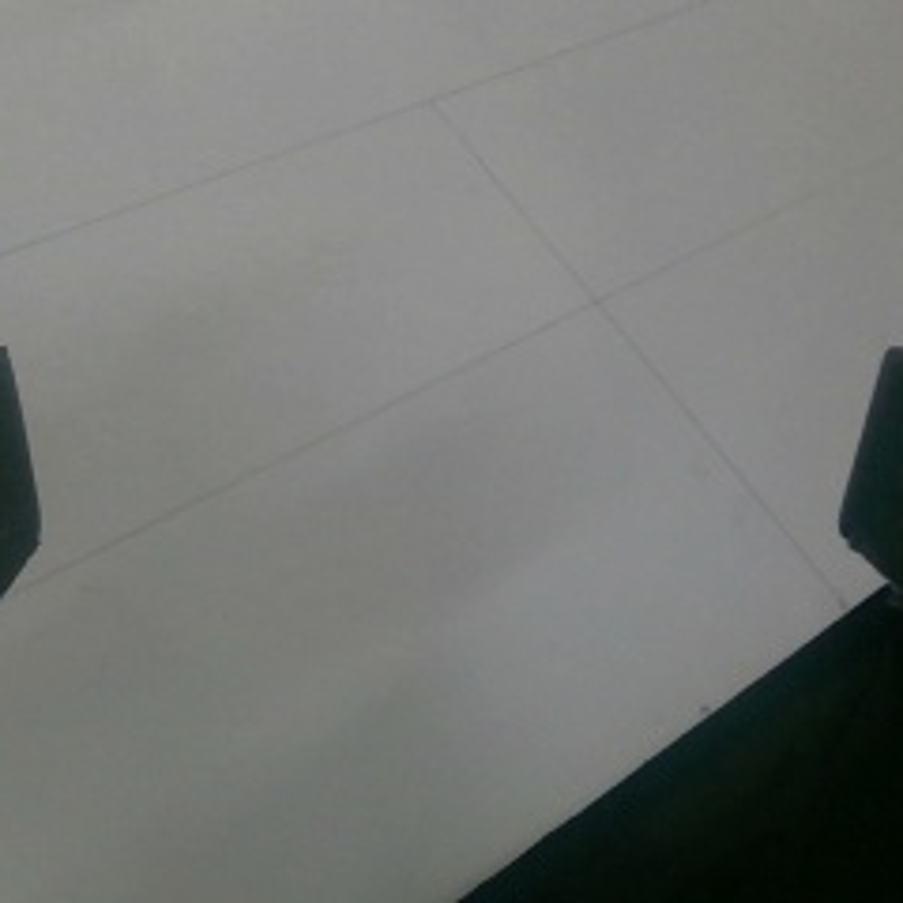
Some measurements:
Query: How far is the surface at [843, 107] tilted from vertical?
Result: Around 90 degrees.
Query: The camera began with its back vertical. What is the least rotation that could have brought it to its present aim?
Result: Around 62 degrees.
